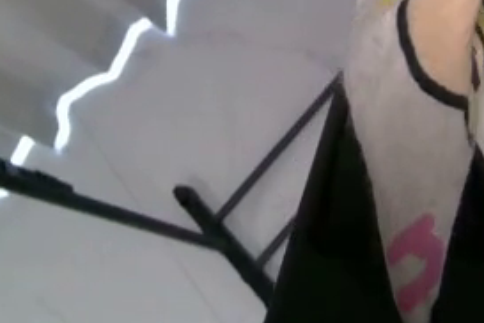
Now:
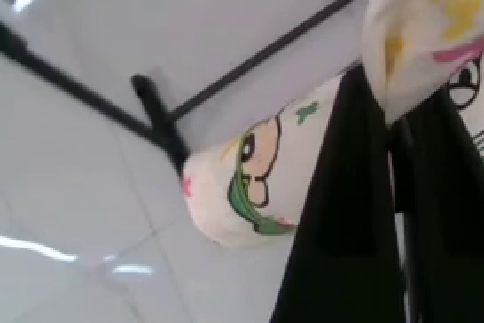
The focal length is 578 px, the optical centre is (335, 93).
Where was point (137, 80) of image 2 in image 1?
[179, 191]
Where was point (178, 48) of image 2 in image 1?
[209, 151]
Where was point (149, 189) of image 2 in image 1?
[213, 291]
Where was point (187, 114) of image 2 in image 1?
[232, 211]
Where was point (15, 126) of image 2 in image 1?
[76, 263]
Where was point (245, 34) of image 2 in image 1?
[268, 122]
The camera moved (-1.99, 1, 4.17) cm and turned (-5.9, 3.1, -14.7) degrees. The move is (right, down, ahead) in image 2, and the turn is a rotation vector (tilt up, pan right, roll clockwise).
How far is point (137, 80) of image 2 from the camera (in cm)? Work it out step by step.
Same point in image 1: (179, 191)
Lens distortion: small
With the camera's turn undone = (179, 191) rotated by (5.9, -3.1, 14.7) degrees = (134, 85)
Parallax in y = 85 - 80 = 5 px, too small to triangulate
Depth ≈ 117.8 cm
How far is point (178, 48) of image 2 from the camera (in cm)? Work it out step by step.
Same point in image 1: (209, 151)
Lens distortion: small
With the camera's turn undone = (209, 151) rotated by (5.9, -3.1, 14.7) degrees = (173, 54)
Parallax in y = 54 - 48 = 6 px, too small to triangulate
Depth ≈ 122.3 cm
